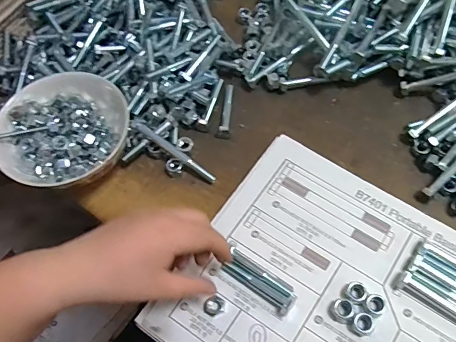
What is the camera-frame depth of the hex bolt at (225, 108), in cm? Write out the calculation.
Opposite edges: (232, 84), (222, 138)
Actual size across the line of sight ~ 6.3 cm
Size in the image = sqrt((232 - 222)**2 + (138 - 84)**2) = 55 px
Focal length ~ 390 px
Depth = focal length * actual size / size in the image = 390 * 6.3 / 55 = 44.7 cm
